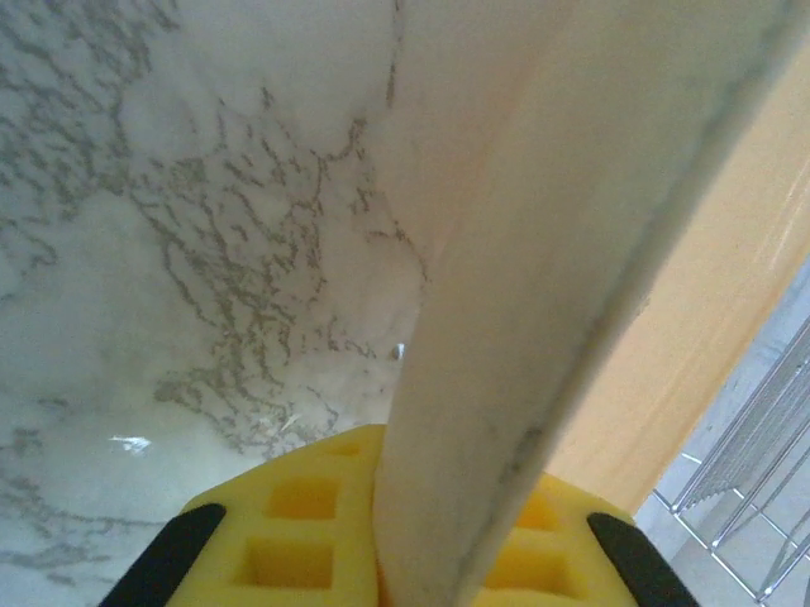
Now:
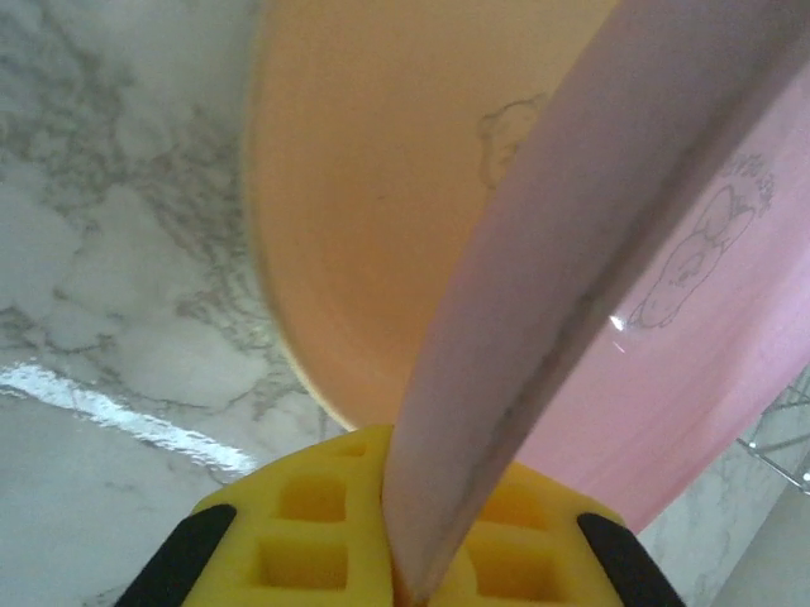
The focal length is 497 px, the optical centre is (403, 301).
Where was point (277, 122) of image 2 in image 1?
[371, 138]
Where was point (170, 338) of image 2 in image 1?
[136, 432]
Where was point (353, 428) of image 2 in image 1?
hidden
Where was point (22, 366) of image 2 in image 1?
out of view
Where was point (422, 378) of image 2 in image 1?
moved
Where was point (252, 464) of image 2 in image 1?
hidden
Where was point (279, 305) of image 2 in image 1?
[301, 389]
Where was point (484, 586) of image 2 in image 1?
on the gripper
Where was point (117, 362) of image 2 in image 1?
[40, 469]
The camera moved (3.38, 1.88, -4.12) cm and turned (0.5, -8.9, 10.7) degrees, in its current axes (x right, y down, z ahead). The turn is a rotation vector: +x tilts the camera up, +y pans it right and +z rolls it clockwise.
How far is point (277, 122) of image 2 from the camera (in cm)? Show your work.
Same point in image 1: (371, 138)
Lens distortion: small
Corrected for the turn = (371, 138) rotated by (-0.5, 8.9, -10.7) degrees = (419, 145)
Parallax in x = 419 - 277 = 142 px
Pixels from centre = 419 - 403 = 16 px
Depth = (focal length * move right - pixels from centre * move ahead) / parallax = (497 * 3.38 - 16 * (-4.12)) / 142 = (1679.86 - (-65.92)) / 142 = 1745.78 / 142 = 12.3 cm
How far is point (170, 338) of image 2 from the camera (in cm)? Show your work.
Same point in image 1: (136, 432)
Lens distortion: small
Corrected for the turn = (136, 432) rotated by (-0.5, 8.9, -10.7) degrees = (254, 466)
Parallax in y = 466 - 338 = 128 px
Pixels from centre = 466 - 301 = 165 px
Depth = (focal length * move down - pixels from centre * move ahead) / parallax = (497 * 1.88 - 165 * (-4.12)) / 128 = (934.36 - (-679.8)) / 128 = 1614.16 / 128 = 12.6 cm
